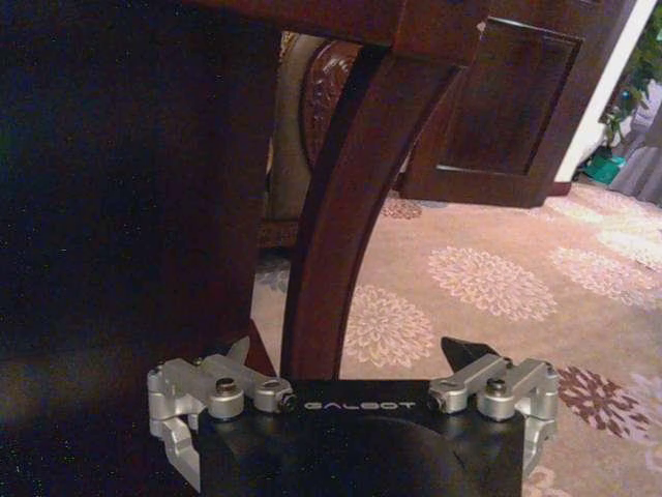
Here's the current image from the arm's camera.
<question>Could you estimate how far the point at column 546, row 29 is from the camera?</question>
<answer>167.0 centimetres or so.</answer>
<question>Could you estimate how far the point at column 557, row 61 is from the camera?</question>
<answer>179.9 centimetres or so.</answer>
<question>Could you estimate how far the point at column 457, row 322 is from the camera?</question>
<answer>111.7 centimetres or so.</answer>
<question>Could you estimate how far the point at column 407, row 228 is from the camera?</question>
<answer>157.3 centimetres or so.</answer>
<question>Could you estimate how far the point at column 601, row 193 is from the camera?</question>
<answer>268.5 centimetres or so.</answer>
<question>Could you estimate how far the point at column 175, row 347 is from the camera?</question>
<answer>80.9 centimetres or so.</answer>
